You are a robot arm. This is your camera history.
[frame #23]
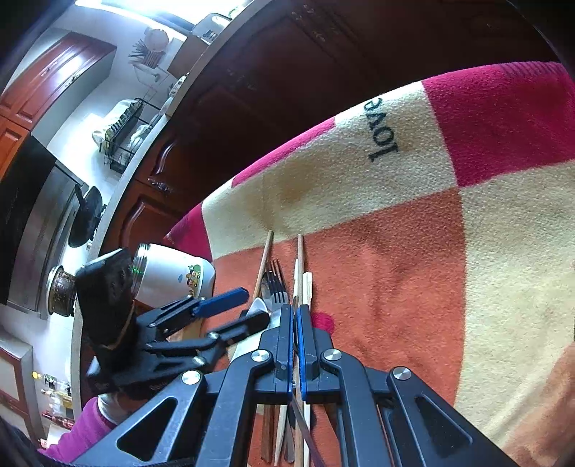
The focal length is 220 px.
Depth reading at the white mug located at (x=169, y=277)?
28.2 cm

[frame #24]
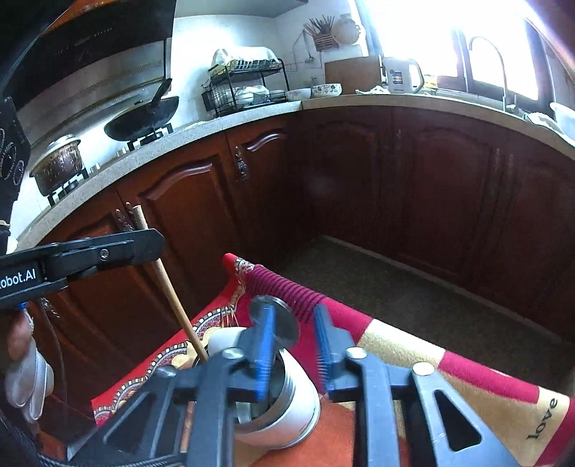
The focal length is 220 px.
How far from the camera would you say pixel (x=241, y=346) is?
8.6 cm

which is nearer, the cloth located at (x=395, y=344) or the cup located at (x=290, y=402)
The cup

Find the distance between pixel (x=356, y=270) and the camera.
104.3 cm

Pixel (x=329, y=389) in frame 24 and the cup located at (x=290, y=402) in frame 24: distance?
9.1 cm

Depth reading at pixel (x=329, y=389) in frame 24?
6.7 cm

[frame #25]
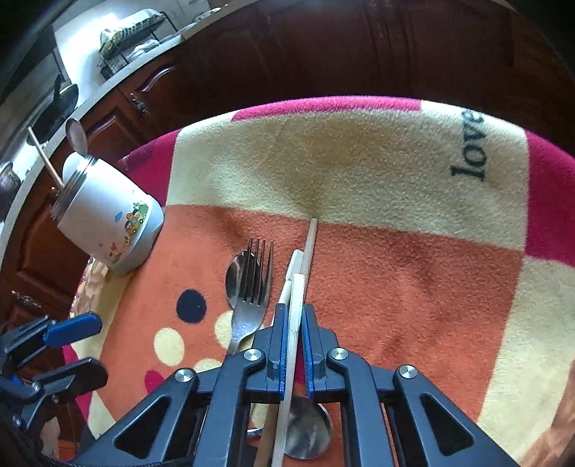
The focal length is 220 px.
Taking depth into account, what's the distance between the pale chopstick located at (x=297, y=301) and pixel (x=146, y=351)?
15.5 cm

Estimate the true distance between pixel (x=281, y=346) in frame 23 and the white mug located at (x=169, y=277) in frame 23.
25.6 cm

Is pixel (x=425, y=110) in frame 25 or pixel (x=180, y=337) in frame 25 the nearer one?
Pixel (x=425, y=110) in frame 25

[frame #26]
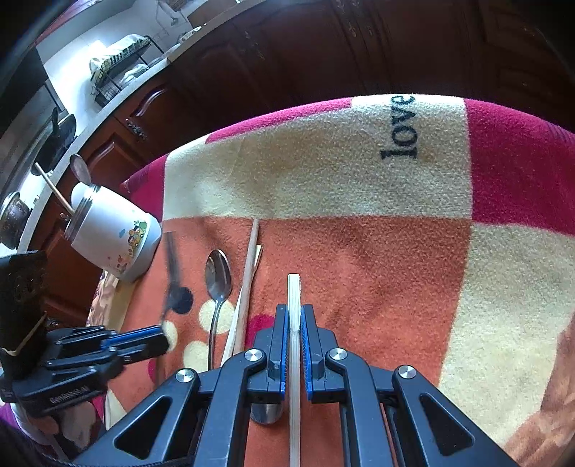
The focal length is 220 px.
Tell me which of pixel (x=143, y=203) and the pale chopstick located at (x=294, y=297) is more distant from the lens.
Pixel (x=143, y=203)

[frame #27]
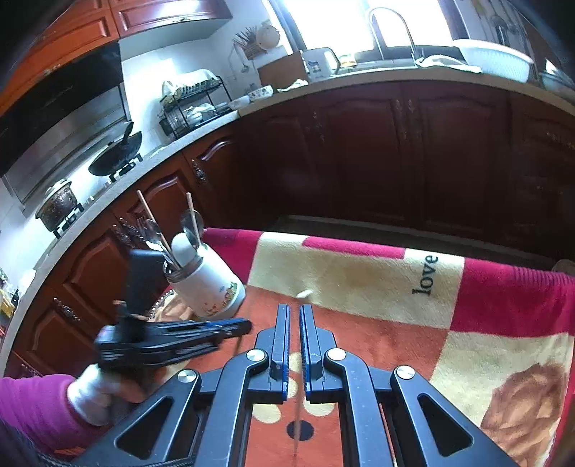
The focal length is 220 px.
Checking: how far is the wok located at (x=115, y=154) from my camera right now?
68.4 cm

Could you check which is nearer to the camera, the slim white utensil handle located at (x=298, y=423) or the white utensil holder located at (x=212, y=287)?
The slim white utensil handle

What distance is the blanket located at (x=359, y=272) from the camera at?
29.9 cm

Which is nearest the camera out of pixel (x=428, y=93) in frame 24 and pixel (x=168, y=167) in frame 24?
Pixel (x=168, y=167) in frame 24

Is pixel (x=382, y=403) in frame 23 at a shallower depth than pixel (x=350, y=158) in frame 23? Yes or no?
Yes

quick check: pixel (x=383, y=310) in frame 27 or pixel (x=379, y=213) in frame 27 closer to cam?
Pixel (x=383, y=310) in frame 27

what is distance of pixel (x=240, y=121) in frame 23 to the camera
88.9 cm

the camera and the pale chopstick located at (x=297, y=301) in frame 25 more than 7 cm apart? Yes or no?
Yes

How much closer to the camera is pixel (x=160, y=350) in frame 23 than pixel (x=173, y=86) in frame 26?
57.1 cm

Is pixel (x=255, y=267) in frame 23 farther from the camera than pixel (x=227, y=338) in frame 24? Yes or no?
Yes

